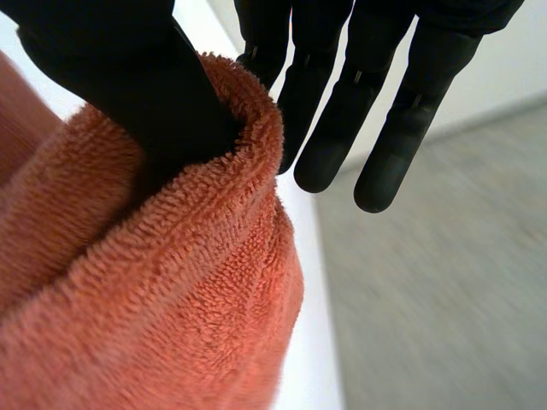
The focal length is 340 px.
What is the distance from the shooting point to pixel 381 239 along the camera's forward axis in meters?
0.754

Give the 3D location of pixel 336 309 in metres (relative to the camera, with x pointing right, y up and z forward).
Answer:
(0.138, -0.226, 0.709)

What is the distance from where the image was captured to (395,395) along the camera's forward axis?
574 mm

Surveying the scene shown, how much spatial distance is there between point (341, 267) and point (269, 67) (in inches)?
26.54

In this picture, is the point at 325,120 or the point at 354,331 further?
the point at 354,331

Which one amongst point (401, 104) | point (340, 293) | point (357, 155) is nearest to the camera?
point (401, 104)

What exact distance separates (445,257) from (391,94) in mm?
393

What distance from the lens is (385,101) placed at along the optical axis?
31.96 inches

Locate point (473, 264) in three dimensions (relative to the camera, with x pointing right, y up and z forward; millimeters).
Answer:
(387, -119, 638)

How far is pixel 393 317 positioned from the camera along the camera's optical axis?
64.8cm

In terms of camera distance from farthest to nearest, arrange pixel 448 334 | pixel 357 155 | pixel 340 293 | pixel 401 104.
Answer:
pixel 357 155 > pixel 340 293 > pixel 448 334 > pixel 401 104

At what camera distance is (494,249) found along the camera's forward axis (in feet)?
2.083

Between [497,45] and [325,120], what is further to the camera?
[497,45]

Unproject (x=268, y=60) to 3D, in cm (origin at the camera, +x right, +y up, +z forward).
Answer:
(-0.1, 5.7, 13.5)

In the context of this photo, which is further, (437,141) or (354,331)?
(437,141)

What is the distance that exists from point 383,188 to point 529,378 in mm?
590

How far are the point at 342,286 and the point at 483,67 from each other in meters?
0.570

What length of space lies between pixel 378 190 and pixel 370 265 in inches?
25.36

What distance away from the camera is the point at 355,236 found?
2.586ft

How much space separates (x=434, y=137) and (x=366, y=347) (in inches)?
21.09

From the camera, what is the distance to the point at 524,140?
2.406 feet

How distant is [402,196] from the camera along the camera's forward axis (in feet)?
2.606

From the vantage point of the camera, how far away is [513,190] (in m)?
0.683
